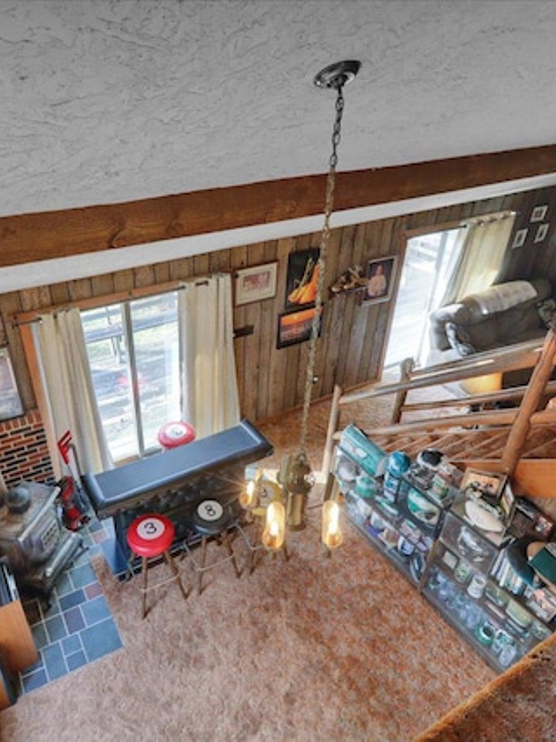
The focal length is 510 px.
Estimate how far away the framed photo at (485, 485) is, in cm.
313.1
